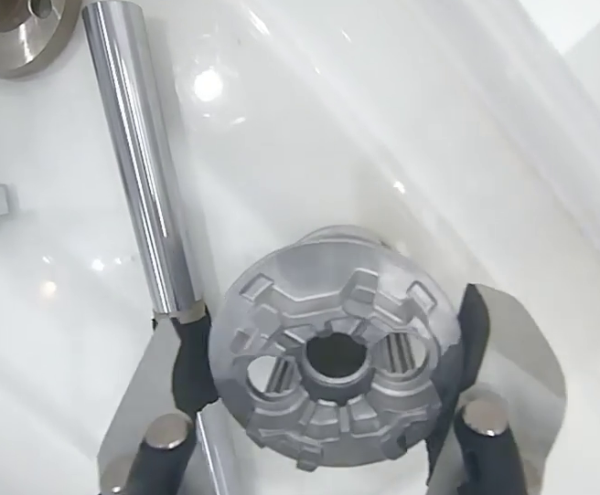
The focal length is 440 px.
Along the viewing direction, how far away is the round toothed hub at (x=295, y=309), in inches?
roughly 4.0 in
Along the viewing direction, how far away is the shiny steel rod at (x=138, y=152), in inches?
roughly 5.9 in
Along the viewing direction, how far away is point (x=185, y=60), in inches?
roughly 6.1 in
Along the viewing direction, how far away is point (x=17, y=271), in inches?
roughly 7.2 in
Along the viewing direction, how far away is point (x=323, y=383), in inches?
roughly 4.0 in
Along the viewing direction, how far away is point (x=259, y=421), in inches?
roughly 4.2 in
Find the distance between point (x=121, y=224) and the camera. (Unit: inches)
roughly 6.9 in
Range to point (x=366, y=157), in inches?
roughly 6.1 in
